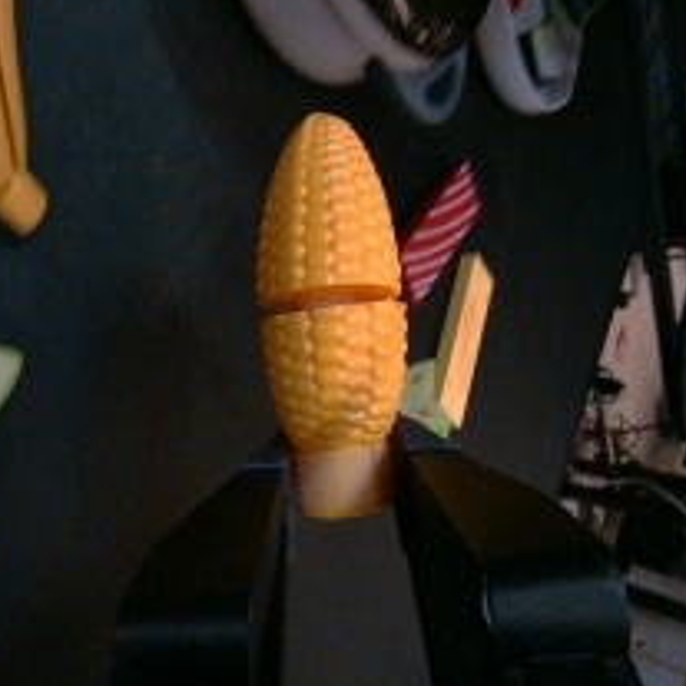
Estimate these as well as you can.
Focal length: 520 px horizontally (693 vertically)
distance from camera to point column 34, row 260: 155 mm
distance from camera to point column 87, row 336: 167 mm
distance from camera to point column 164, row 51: 180 mm
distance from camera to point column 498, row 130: 333 mm
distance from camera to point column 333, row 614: 251 mm
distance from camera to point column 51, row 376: 160 mm
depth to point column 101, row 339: 170 mm
